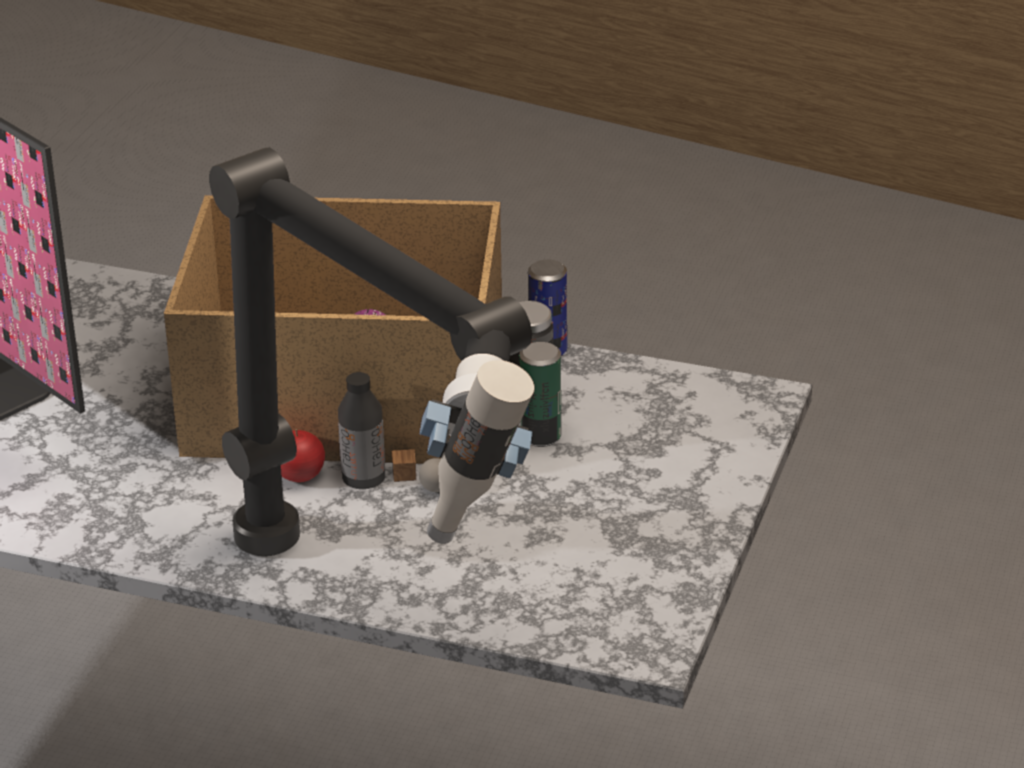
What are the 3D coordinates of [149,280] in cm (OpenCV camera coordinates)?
(-52.4, -15.0, 362.8)

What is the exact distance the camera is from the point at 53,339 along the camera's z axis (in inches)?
123.20

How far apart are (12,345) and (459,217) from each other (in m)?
0.615

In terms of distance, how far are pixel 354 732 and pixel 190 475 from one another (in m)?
1.107

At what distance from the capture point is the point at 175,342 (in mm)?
3161

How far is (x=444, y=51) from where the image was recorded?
6.148 meters

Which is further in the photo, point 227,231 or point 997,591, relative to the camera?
point 997,591

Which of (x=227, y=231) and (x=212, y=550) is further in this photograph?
(x=227, y=231)

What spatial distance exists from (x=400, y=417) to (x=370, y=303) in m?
0.300

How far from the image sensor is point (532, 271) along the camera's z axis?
3.375 meters

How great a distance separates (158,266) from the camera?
5.489 m

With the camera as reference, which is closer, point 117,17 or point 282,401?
point 282,401

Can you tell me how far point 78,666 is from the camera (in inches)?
172.07

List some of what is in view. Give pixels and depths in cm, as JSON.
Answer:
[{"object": "can", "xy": [545, 393], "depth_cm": 321.6}, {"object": "block", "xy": [404, 465], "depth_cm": 319.4}]

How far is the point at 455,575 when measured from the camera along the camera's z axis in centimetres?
304.6

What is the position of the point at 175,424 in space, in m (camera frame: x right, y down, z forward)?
(-0.446, 0.054, 3.322)

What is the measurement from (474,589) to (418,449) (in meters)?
0.272

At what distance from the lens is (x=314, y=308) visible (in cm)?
346.5
